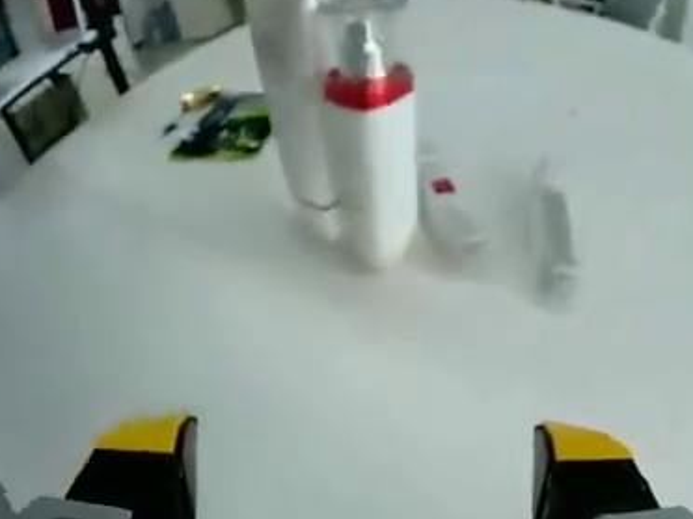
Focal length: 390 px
1. For this image, is the camera closer to the red-collared pump bottle at pixel (x=367, y=142) or not, when compared with the spot at (x=638, y=71)? Return JSON.
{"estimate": true}
2. Find the depth of the tall white tube at pixel (x=284, y=86). Give it in inches. Return JSON.
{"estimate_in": 7.8}
3. What is the depth value of the spot at (x=498, y=127) in inches? Return JSON.
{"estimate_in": 14.1}
4. Between the spot at (x=375, y=518) and the spot at (x=489, y=283), which is nearer the lens? Return JSON.
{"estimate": "spot at (x=375, y=518)"}
